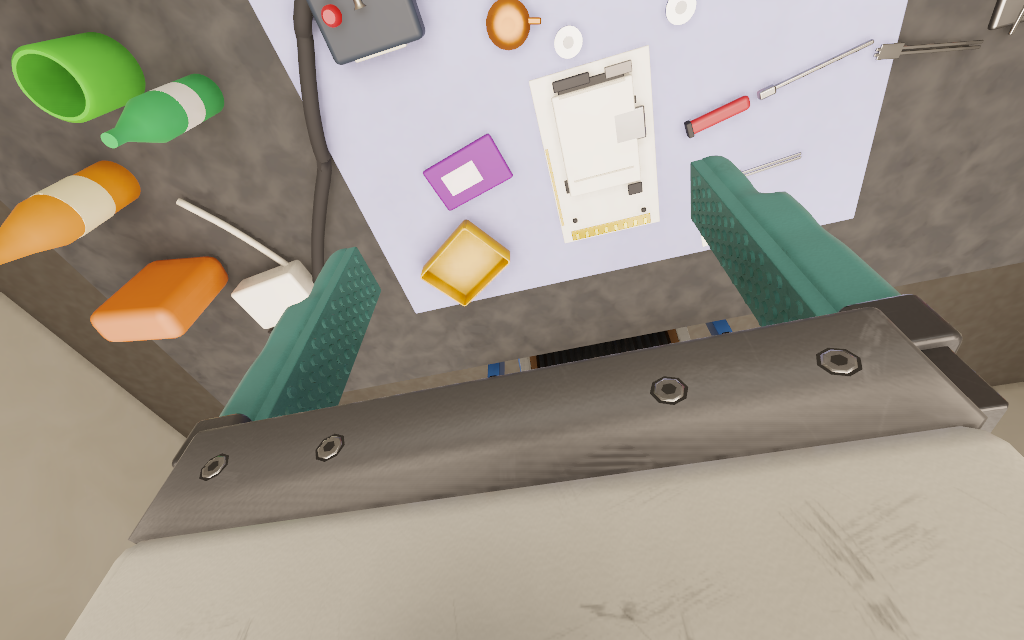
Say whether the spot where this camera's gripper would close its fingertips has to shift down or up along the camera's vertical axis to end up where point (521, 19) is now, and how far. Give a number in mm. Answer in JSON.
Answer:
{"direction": "up", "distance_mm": 338}

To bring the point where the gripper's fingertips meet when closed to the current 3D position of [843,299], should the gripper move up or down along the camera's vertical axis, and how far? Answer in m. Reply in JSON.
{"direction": "down", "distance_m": 0.026}

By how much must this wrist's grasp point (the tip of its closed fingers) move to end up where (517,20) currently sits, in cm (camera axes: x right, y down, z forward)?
(0.4, -33.7, 39.2)

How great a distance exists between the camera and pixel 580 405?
0.061 meters

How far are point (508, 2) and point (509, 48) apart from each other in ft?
0.158

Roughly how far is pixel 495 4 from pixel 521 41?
50mm

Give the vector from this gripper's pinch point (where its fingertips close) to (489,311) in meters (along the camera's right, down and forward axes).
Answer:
(-0.047, 0.013, 0.719)

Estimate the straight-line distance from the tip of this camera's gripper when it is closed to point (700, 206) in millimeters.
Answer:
56

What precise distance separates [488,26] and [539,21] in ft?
0.208

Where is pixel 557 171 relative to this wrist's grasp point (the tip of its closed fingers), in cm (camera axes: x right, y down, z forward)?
(6.7, -19.7, 52.7)

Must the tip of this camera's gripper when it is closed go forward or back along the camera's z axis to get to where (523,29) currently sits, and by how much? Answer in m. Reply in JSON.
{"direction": "forward", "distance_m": 0.399}

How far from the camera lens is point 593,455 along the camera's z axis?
0.180 feet

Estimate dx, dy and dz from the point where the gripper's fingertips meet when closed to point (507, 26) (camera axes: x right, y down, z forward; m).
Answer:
(-0.008, -0.333, 0.398)

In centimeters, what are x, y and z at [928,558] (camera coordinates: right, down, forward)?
(3.6, 2.1, 3.8)

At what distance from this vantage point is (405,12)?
0.520 metres

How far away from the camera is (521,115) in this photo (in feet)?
2.059

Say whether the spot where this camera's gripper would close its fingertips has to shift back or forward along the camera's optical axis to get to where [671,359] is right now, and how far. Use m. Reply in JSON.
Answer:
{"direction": "back", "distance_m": 0.087}

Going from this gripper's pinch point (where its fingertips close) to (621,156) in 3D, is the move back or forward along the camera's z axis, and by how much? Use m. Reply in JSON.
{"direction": "forward", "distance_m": 0.505}

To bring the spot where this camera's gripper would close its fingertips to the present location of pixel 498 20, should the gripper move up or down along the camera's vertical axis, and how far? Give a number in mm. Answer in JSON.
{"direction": "up", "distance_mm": 337}

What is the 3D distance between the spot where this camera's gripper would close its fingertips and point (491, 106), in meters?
0.543
